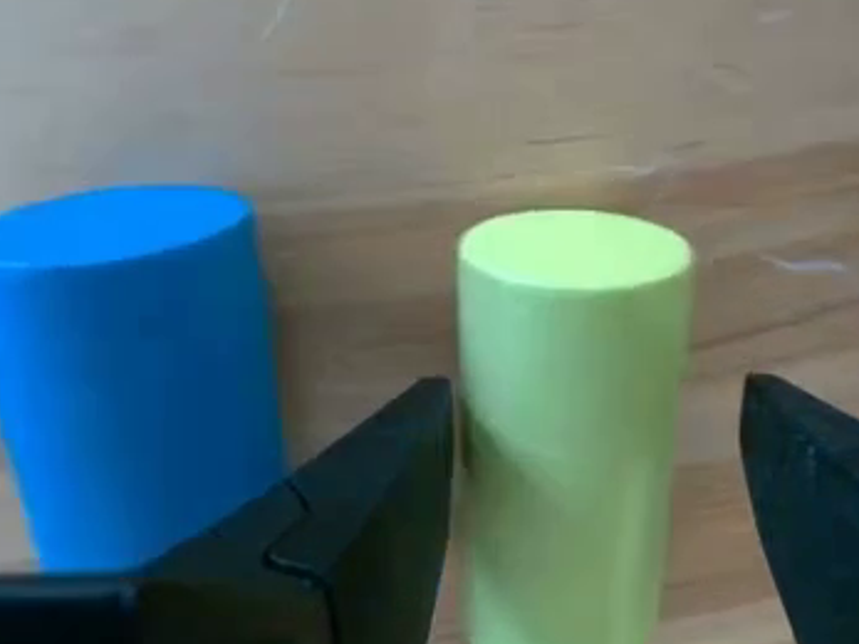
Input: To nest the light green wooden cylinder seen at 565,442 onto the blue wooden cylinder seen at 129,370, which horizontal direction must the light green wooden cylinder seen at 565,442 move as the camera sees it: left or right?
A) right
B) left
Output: B)
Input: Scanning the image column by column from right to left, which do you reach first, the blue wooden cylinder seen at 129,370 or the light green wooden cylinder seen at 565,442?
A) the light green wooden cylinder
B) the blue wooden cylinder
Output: A)
